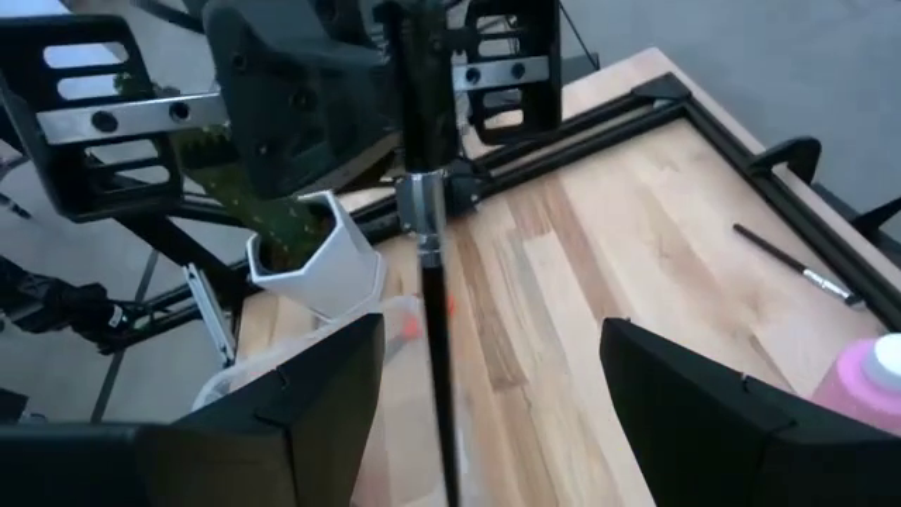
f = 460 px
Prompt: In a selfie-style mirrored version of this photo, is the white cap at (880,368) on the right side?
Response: No.

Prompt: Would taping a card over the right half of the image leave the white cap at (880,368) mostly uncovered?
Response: No.

